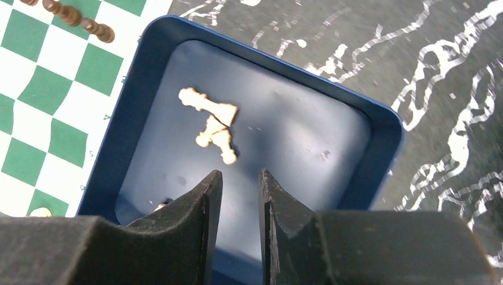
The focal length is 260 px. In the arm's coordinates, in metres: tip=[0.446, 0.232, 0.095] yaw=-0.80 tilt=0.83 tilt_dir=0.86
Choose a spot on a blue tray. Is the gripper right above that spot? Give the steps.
Blue tray: pixel (379, 127)
Where the gripper would land: (249, 161)
Offset right in the image ≈ 0.106 m
Offset up in the image ≈ 0.028 m
Image right, in the arm's axes = (cos(yaw), sin(yaw)) = (cos(-0.80), sin(-0.80)) = (0.697, -0.717)
Image up, in the arm's axes = (-sin(yaw), cos(yaw)) = (0.717, 0.697)
Move = offset right · image right + offset up · image up = 0.106 · (0.697, -0.717) + 0.028 · (0.717, 0.697) = (0.094, -0.056) m
New position = tip + move = (0.446, 0.232) + (0.094, -0.056) = (0.540, 0.176) m
Length of the move = √(0.094² + (-0.056)²) = 0.109 m
Lined up (within 0.02 m)? 0.109 ≥ 0.02, so no
